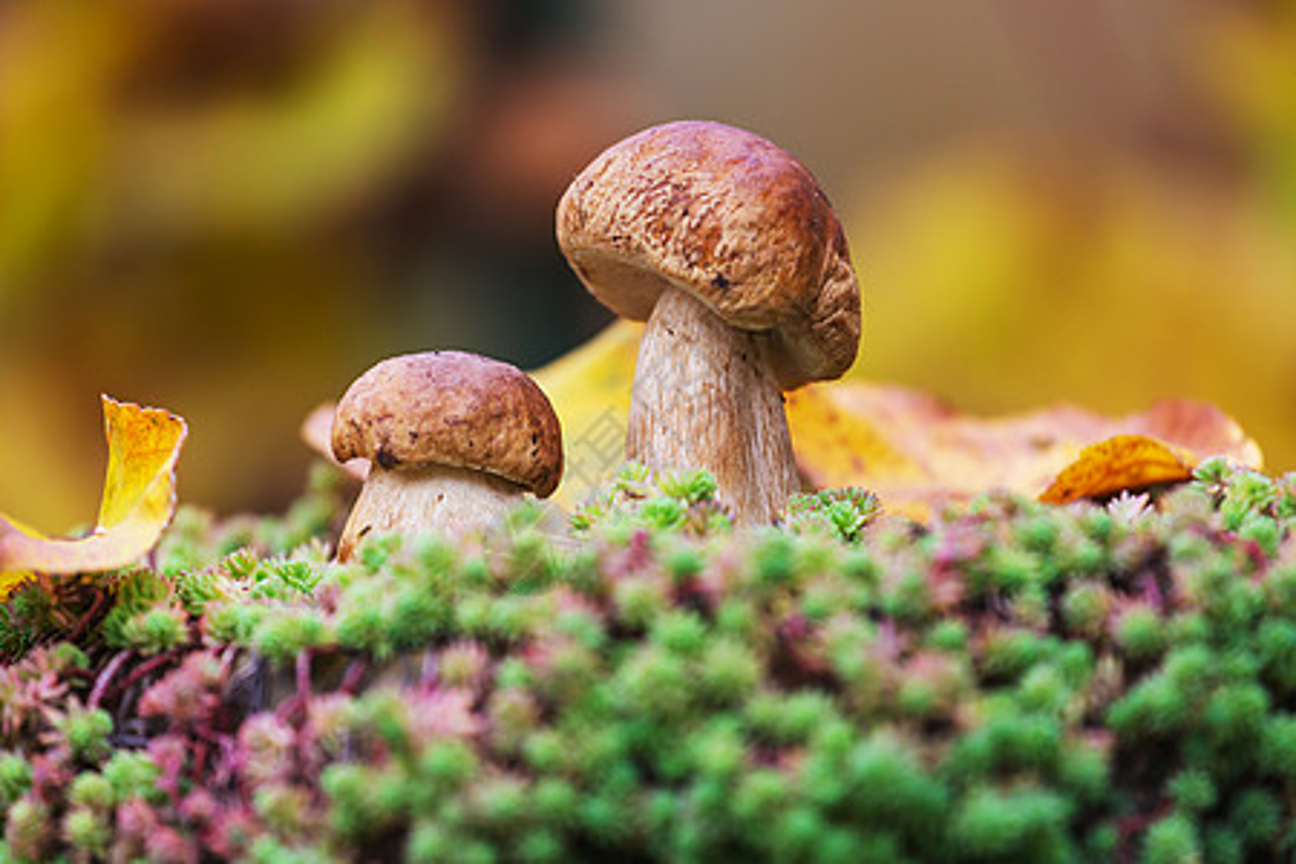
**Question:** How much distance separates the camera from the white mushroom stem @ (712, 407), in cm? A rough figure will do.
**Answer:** 29 cm

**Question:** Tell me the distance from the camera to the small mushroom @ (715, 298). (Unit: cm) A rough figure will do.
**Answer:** 27 cm

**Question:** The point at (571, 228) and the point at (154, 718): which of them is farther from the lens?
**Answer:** the point at (571, 228)

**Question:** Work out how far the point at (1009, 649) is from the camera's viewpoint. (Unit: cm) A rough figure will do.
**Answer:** 21 cm

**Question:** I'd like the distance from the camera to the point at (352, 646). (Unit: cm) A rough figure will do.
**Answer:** 22 cm

